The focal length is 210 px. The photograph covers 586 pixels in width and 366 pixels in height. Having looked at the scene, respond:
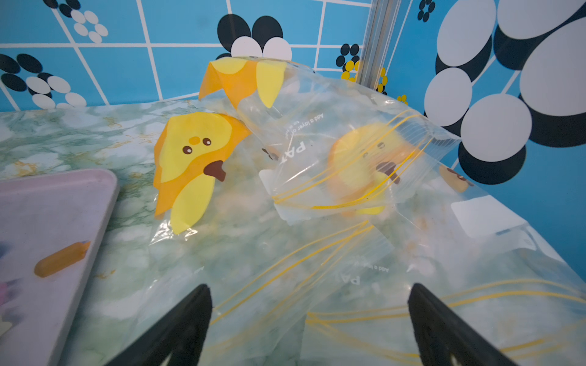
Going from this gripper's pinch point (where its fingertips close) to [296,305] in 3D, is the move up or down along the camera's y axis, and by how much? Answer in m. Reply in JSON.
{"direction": "down", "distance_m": 0.040}

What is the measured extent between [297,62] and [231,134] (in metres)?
0.293

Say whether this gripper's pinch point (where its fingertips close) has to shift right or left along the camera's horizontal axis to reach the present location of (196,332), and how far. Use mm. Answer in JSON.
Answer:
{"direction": "left", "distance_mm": 45}

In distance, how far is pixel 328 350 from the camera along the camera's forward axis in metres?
0.141

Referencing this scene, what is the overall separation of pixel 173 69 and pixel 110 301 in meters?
0.332

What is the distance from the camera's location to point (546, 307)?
0.565ft

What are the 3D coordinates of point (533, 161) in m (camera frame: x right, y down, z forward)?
(0.258, -0.019, 0.230)

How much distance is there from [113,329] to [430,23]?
0.508m

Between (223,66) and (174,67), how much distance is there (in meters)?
0.251

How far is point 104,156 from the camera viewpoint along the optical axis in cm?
24.4

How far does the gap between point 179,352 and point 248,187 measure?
0.162 metres

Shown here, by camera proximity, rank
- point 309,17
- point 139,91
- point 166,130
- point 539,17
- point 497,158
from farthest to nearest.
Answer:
1. point 309,17
2. point 139,91
3. point 497,158
4. point 539,17
5. point 166,130

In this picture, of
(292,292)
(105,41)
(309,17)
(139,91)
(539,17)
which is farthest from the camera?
(309,17)

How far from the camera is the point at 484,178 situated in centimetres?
28.1

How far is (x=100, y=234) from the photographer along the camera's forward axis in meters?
0.172

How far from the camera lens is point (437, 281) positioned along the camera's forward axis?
7.07 inches

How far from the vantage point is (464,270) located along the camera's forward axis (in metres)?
0.189

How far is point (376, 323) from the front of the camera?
0.154 metres

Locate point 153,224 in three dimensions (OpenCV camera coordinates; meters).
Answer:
(-0.141, 0.040, 0.191)

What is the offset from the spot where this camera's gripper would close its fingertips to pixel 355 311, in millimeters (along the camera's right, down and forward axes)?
(39, 45, 63)

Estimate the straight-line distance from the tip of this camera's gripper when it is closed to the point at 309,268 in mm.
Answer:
85

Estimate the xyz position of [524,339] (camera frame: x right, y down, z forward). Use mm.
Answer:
(167, 115, 155)

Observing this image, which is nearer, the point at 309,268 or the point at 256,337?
the point at 256,337

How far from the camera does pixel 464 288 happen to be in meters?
0.178

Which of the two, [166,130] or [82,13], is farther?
[82,13]

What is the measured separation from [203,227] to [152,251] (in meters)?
0.042

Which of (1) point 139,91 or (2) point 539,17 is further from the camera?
(1) point 139,91
